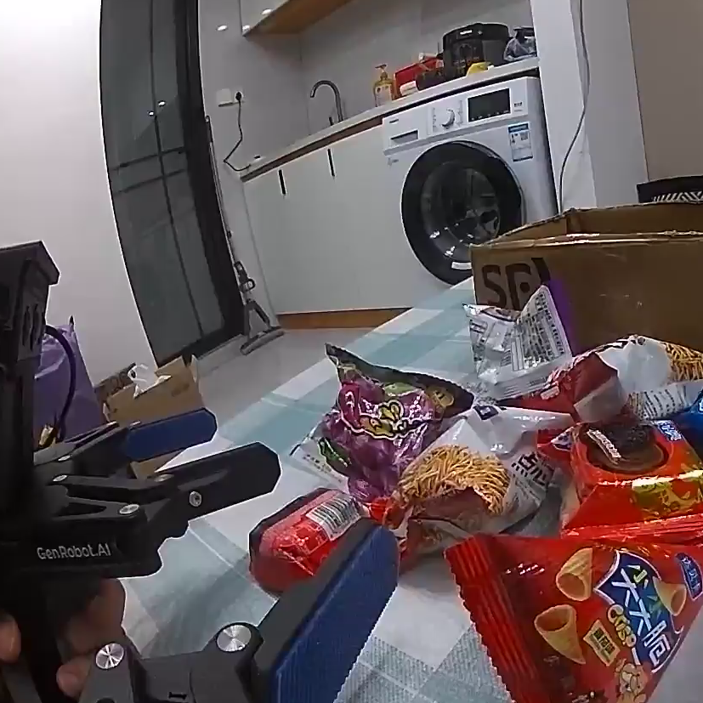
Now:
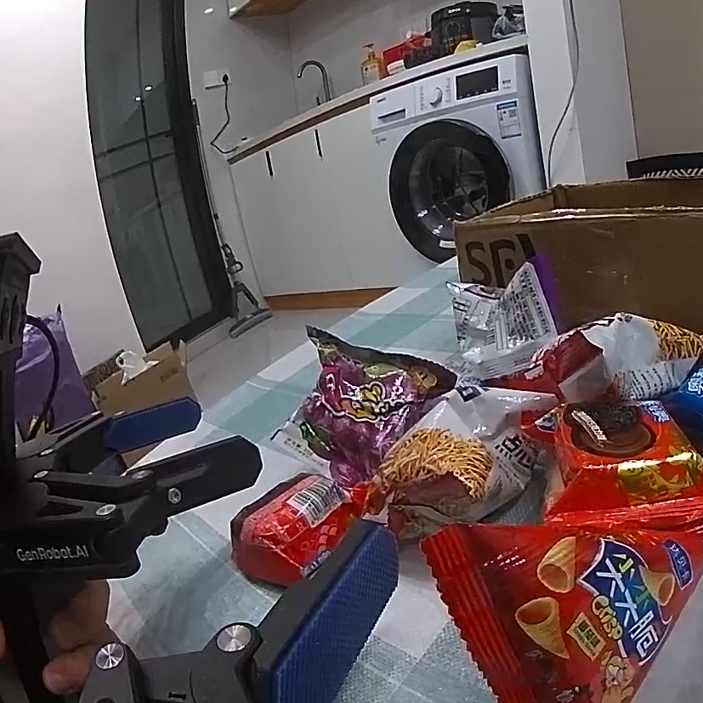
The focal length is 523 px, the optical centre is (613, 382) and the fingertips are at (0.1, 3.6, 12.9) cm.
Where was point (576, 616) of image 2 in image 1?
[592, 623]
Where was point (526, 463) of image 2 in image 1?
[542, 481]
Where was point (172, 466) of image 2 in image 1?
[193, 470]
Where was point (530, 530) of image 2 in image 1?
[549, 541]
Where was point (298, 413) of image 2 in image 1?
[317, 430]
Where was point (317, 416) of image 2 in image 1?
[336, 433]
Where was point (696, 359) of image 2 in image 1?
out of view
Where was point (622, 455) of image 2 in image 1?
[636, 472]
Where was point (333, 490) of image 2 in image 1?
[352, 504]
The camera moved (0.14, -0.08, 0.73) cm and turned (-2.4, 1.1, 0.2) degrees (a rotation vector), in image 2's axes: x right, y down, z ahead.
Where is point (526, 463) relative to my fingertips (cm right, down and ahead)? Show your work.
Match in image 1: (542, 481)
Lens distortion: small
Without the rotation = (542, 481) rotated by (2.4, -1.1, -0.2) degrees = (533, 459)
Disparity in x = 533 - 526 = 7 px, too small to triangulate
Depth by eye ≈ 21.4 cm
Right of the camera = (x - centre x) × depth / focal length = (526 - 613) × 21.4 / 523 = -3.6 cm
Down from the camera = (y - centre y) × depth / focal length = (463 - 382) × 21.4 / 523 = 3.3 cm
Offset = (right, down, depth) - fingertips = (-3.6, 3.3, 21.4) - (0.1, 3.6, 12.9) = (-3.7, -0.3, 8.5) cm
Would the fingertips close on that exact spot? no
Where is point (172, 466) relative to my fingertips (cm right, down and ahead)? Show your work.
Match in image 1: (193, 470)
Lens distortion: too large to triangulate
Depth by eye ≈ 12.7 cm
Right of the camera ≈ -14.8 cm
Down from the camera ≈ 2.8 cm
Offset = (right, down, depth) - fingertips = (-14.8, 2.8, 12.7) - (0.1, 3.6, 12.9) = (-14.9, -0.8, -0.2) cm
Would the fingertips close on that exact spot? no
